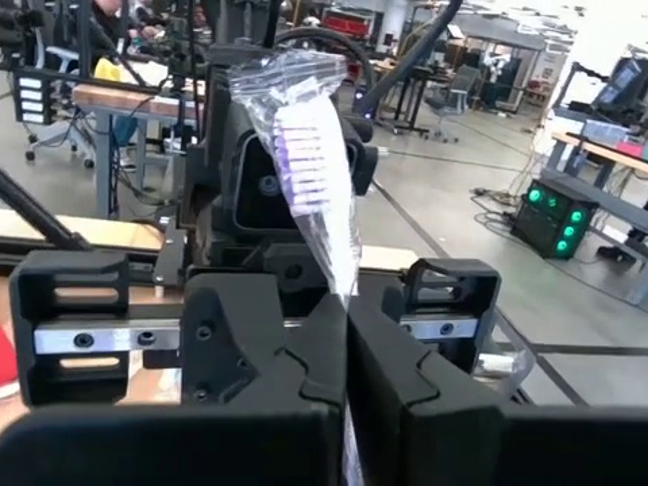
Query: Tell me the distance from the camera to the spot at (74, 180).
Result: ~275.4 centimeters
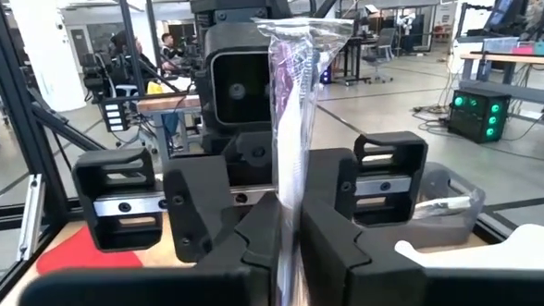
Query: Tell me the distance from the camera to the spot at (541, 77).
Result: ~311.6 centimeters
